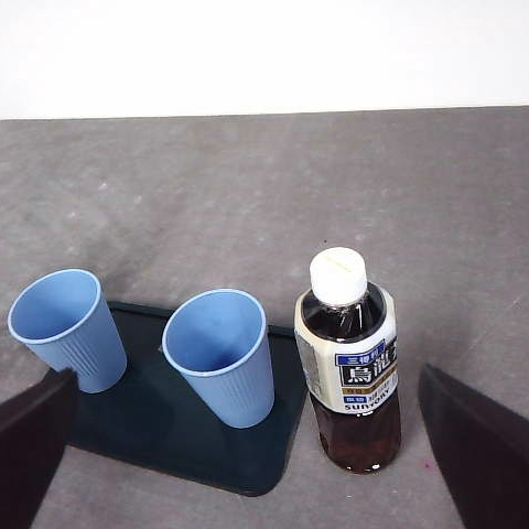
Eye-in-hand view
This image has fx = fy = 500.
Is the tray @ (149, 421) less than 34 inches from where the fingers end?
yes
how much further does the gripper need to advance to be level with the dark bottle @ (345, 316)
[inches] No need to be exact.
6 inches along the approach axis.
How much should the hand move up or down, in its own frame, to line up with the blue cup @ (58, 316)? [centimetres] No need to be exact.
The gripper's vertical error to the blue cup @ (58, 316), expressed in its own frame, is 15 centimetres down.
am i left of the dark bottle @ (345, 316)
yes
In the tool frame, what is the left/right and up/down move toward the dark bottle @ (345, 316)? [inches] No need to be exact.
It's 2 inches to the right and 2 inches down.
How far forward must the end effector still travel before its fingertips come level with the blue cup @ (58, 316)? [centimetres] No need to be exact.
Approx. 32 centimetres.
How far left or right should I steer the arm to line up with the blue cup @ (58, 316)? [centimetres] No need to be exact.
About 18 centimetres to the left, I think.
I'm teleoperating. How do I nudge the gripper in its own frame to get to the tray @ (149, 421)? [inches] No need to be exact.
Measured from the fingertips in the gripper frame, the tray @ (149, 421) lies 4 inches to the left, 9 inches down and 11 inches forward.
